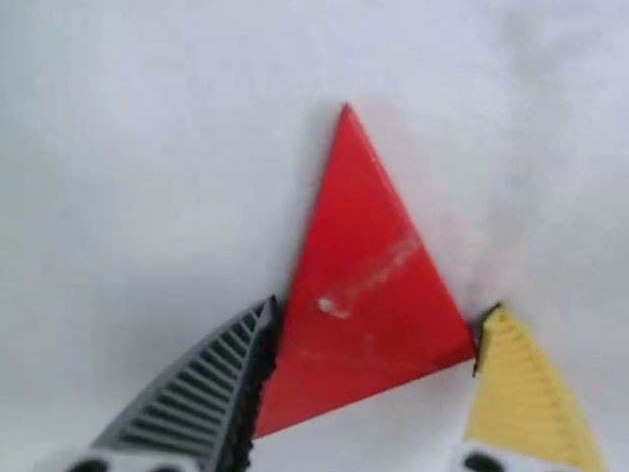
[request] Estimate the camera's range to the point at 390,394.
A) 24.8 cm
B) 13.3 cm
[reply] B
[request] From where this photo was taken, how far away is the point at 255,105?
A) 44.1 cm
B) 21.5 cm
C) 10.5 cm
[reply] C
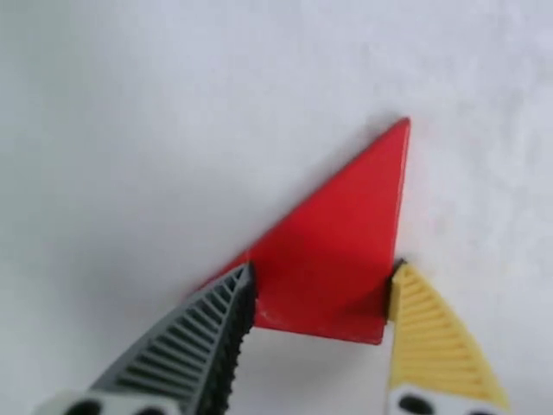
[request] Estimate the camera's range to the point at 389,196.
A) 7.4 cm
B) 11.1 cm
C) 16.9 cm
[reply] B
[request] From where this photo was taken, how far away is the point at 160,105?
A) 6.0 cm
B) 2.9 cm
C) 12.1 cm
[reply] C
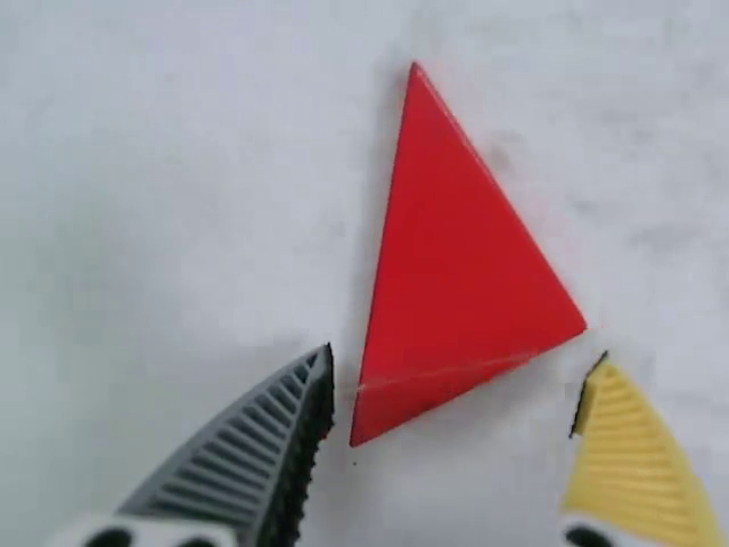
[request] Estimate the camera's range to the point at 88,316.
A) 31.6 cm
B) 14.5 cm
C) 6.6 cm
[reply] B
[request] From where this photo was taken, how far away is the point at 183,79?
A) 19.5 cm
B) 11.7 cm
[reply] B
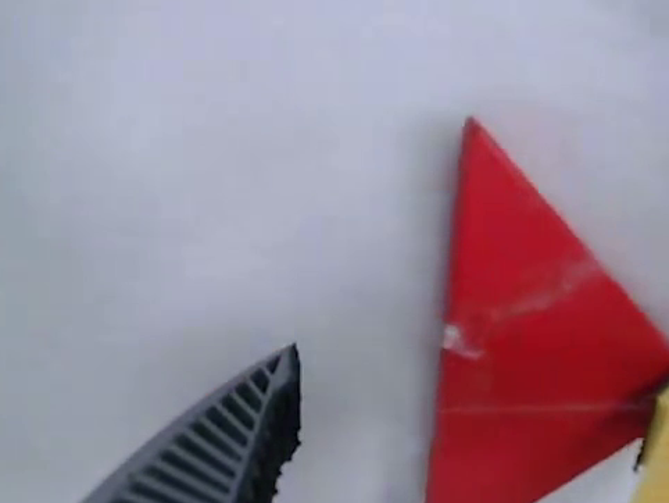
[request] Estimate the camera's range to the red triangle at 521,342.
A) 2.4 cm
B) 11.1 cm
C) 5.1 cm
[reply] B
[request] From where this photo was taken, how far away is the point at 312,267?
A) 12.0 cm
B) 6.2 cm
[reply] A
